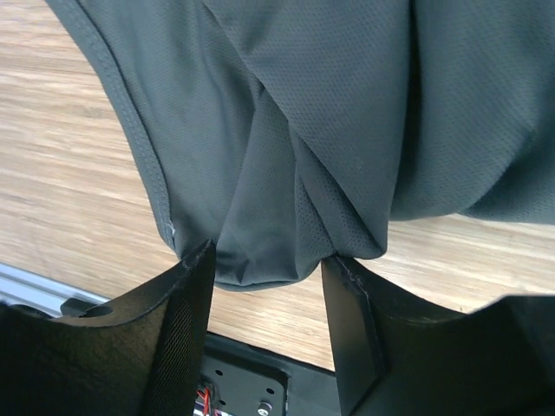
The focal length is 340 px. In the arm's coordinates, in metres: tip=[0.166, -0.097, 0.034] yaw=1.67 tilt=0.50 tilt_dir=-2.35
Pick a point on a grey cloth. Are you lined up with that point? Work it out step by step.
Grey cloth: at (291, 126)
Spot straight below the gripper: (278, 238)
Error right in the image ~ 0.009 m
Error up in the image ~ 0.055 m
Image right, in the arm's axes = (cos(yaw), sin(yaw)) = (cos(1.67), sin(1.67)) = (-0.099, 0.995)
Image up, in the arm's axes = (-sin(yaw), cos(yaw)) = (-0.995, -0.099)
Move = error right * image right + error up * image up = 0.009 * (-0.099, 0.995) + 0.055 * (-0.995, -0.099) = (-0.056, 0.004) m
Target = tip + move = (0.166, -0.097) + (-0.056, 0.004) = (0.110, -0.093) m
Distance to move = sqrt((-0.056)**2 + 0.004**2) = 0.056 m
Lined up (within 0.02 m)? 0.056 >= 0.02, so no
